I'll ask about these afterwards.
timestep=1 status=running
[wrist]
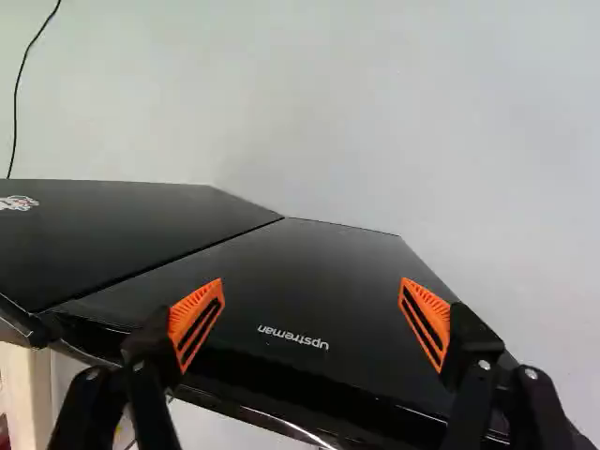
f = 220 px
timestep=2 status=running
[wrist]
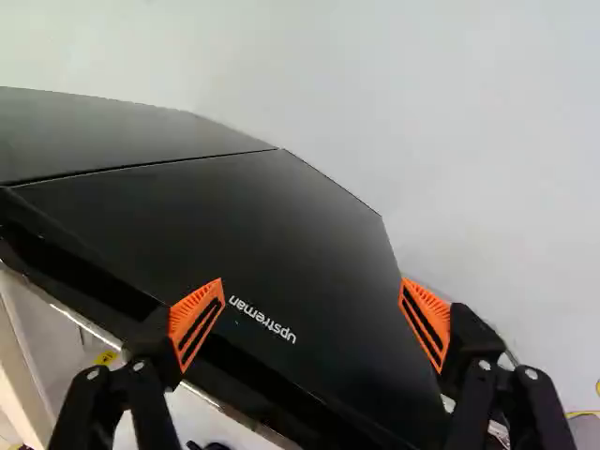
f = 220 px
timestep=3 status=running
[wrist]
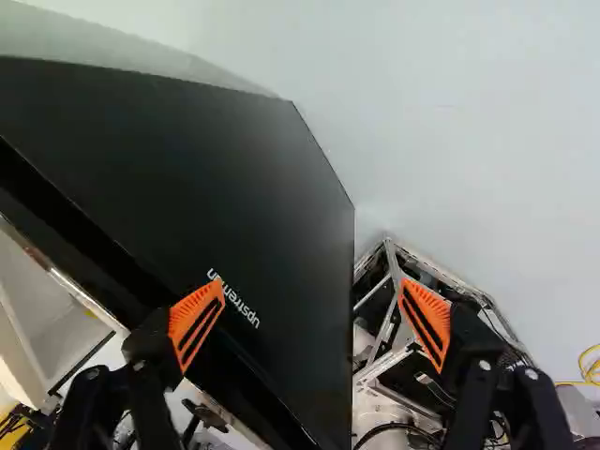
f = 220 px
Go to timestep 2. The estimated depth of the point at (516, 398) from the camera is 10.0 centimeters.
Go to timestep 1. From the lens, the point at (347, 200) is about 91.0 centimeters away.
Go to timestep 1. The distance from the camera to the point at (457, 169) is 81.4 centimeters.
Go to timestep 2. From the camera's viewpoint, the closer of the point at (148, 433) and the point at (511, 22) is the point at (148, 433).
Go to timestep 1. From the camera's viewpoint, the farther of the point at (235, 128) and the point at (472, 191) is the point at (235, 128).
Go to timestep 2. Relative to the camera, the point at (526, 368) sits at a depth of 10.0 centimeters.
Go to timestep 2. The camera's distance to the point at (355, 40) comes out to 69.9 centimeters.
